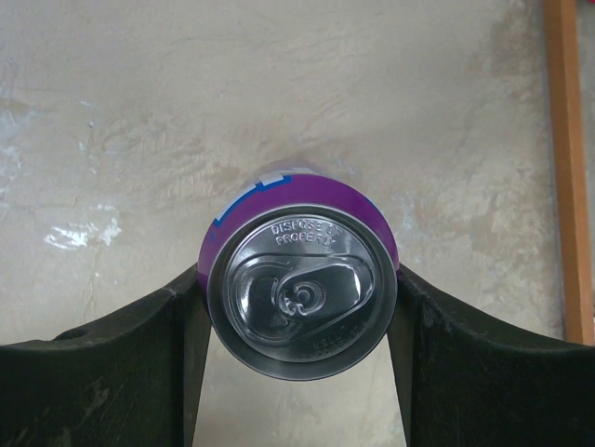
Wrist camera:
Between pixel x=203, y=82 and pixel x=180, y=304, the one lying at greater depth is pixel x=203, y=82.
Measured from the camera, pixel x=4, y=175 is 9 inches away.
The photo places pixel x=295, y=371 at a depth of 5 inches.
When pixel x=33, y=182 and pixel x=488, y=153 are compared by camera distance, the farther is pixel x=488, y=153.
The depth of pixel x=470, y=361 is 3 inches.
